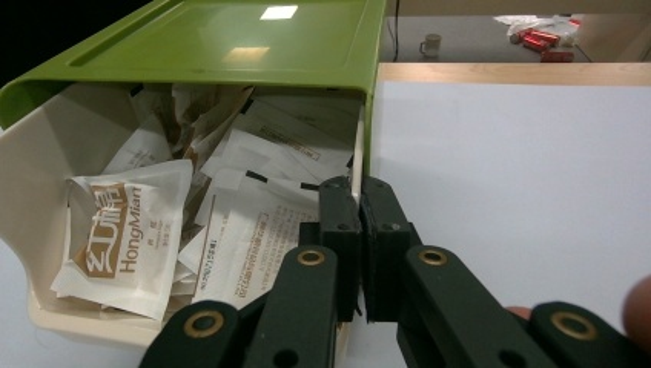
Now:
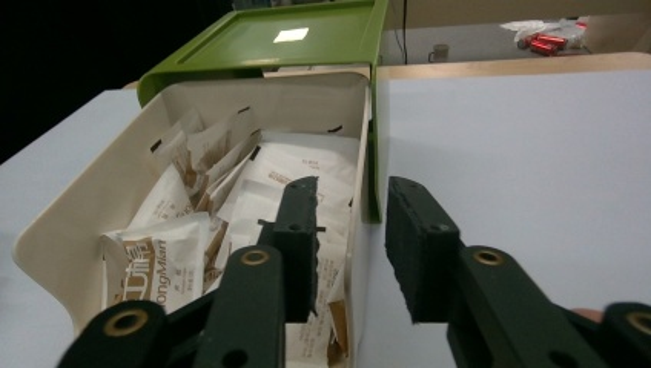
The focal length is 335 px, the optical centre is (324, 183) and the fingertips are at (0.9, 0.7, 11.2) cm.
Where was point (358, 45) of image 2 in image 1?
[350, 48]
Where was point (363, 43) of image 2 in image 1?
[355, 48]
